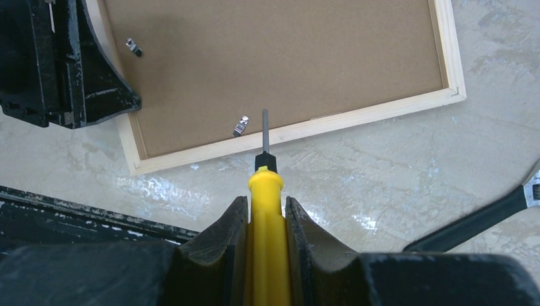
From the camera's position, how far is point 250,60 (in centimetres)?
28.0

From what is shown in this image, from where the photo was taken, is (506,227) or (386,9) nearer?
(386,9)

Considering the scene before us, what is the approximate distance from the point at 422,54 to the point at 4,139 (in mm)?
455

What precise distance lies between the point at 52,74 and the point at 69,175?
0.548ft

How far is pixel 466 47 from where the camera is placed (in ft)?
0.888

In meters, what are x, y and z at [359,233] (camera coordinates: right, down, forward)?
(0.095, 0.085, 0.300)

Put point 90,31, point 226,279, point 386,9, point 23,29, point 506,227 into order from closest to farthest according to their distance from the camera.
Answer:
point 226,279 → point 23,29 → point 90,31 → point 386,9 → point 506,227

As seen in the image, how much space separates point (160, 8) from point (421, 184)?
1.040 feet

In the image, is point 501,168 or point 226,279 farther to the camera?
point 501,168

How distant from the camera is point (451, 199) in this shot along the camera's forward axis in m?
0.288

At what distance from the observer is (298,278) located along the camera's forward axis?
0.283 feet

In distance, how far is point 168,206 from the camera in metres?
0.315

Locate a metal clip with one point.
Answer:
(241,125)

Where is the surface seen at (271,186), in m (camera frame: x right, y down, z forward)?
(0.001, 0.016, 0.135)

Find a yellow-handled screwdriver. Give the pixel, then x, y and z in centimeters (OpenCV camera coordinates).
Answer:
(268, 211), at (-0.1, 2.6, 12.6)

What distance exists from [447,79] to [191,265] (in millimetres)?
300

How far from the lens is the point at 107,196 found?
1.048 feet

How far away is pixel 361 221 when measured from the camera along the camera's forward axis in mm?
298

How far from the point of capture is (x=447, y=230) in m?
0.288
